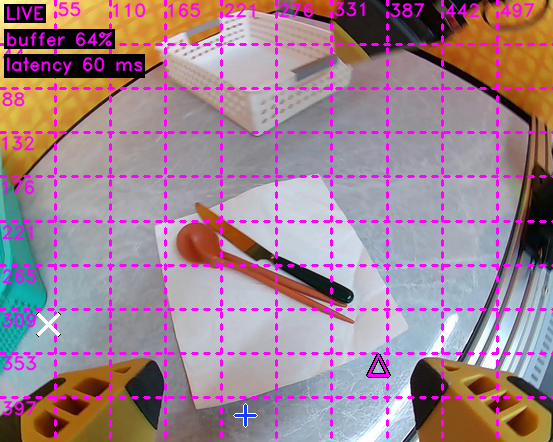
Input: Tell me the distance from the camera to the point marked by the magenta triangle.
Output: It's roughly 0.221 m from the lens.
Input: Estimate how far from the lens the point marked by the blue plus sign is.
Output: Maybe 0.207 m.
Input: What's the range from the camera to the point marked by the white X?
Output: That's 0.253 m.
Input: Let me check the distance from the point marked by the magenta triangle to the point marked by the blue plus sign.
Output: Just about 0.124 m.
